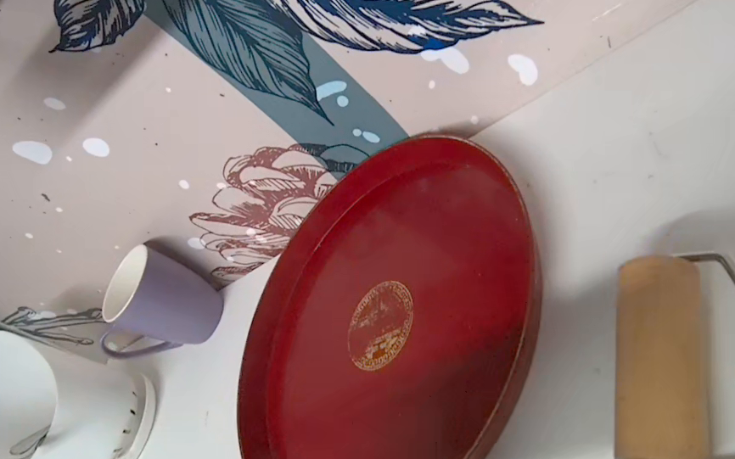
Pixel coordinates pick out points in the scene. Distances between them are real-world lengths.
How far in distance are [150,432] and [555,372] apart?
0.49 meters

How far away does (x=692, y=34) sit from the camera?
371 mm

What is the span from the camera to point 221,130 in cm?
52.5

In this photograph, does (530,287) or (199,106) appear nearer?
(530,287)

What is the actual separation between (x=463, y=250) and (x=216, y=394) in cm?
31.3

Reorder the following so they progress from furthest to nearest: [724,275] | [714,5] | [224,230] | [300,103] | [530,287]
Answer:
[224,230]
[300,103]
[714,5]
[530,287]
[724,275]

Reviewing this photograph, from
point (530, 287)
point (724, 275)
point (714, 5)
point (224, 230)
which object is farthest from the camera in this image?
point (224, 230)

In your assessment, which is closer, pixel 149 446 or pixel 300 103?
pixel 300 103

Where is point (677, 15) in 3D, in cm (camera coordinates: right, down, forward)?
(21.4, -13.7, 38.7)

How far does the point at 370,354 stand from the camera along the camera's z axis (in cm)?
45.1

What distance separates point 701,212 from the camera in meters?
0.31

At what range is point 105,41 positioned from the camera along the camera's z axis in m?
0.46

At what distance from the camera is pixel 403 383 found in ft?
1.35

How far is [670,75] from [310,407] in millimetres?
353

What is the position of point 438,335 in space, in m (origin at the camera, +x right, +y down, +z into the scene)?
(0.052, 0.071, 0.408)

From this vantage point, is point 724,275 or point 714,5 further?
point 714,5

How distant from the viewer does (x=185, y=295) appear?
62.2cm

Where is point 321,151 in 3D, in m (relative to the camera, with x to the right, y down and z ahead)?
(-0.042, -0.067, 0.535)

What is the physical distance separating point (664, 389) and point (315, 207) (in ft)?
1.19

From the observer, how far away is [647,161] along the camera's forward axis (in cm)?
35.3

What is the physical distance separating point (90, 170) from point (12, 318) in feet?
1.07

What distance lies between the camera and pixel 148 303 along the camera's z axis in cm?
59.3

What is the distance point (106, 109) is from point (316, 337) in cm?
26.3
